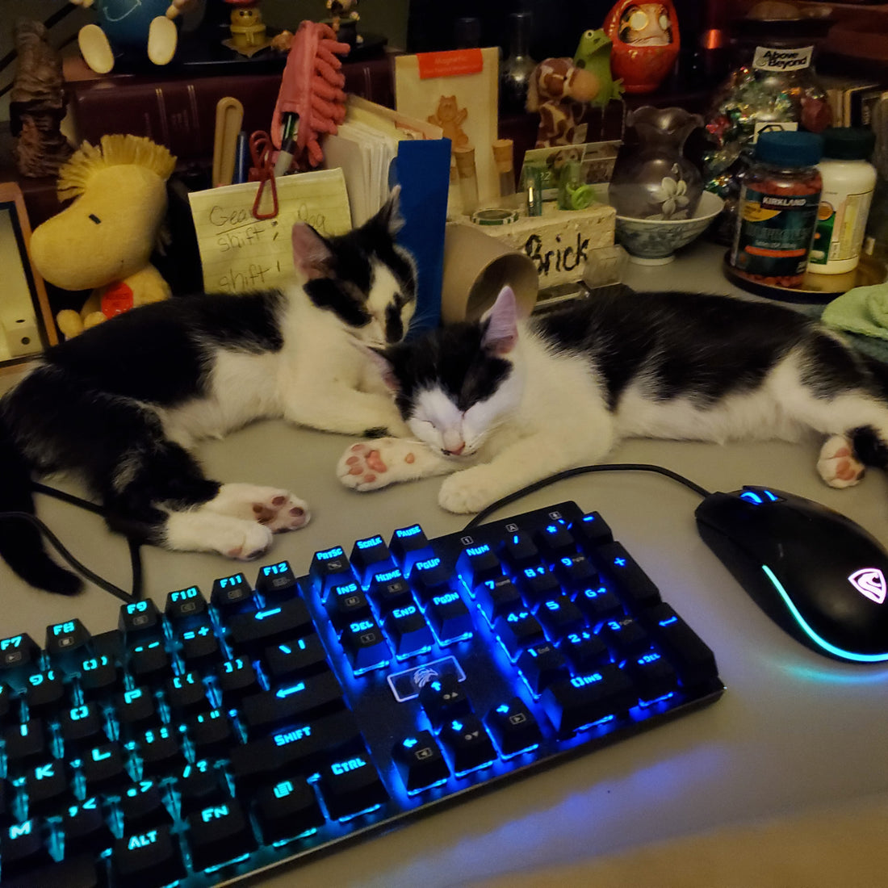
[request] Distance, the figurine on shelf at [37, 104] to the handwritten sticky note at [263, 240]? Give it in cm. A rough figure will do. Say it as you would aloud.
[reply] Eighteen centimetres.
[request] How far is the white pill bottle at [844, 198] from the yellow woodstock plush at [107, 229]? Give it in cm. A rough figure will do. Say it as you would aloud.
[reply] Fifty-six centimetres.
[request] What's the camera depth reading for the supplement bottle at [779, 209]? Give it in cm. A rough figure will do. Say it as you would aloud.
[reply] Eighty-seven centimetres.
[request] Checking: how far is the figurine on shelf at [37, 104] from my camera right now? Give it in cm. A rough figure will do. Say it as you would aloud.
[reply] Eighty centimetres.
